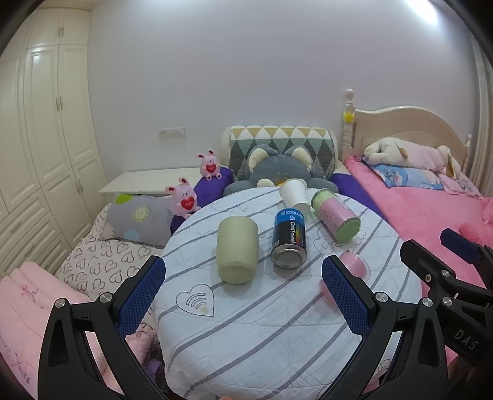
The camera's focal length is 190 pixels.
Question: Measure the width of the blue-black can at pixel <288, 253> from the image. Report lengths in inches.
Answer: 2.3 inches.

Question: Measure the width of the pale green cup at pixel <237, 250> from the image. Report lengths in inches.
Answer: 2.7 inches.

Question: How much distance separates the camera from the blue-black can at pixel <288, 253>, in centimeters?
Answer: 30.0 centimeters.

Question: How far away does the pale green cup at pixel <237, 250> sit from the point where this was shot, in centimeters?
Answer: 29.0 centimeters.

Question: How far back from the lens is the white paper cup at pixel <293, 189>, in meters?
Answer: 0.457 meters.

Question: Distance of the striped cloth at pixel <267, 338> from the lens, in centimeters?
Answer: 21.2 centimeters.

